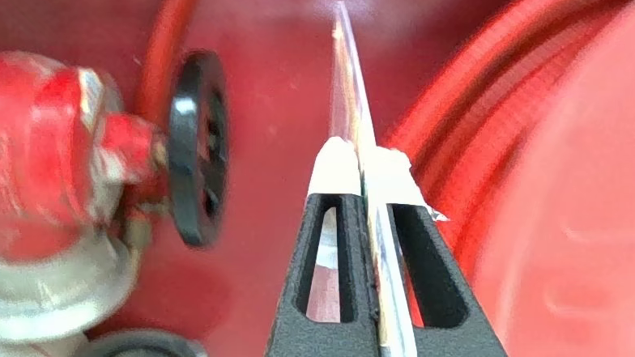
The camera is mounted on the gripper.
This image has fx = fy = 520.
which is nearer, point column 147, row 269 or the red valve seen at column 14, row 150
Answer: red valve seen at column 14, row 150
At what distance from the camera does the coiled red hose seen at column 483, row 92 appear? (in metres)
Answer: 0.293
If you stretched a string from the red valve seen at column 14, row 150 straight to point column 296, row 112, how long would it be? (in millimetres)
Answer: 185
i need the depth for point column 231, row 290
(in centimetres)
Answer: 42.6
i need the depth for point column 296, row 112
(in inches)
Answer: 14.9
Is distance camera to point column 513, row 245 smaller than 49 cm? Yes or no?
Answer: Yes
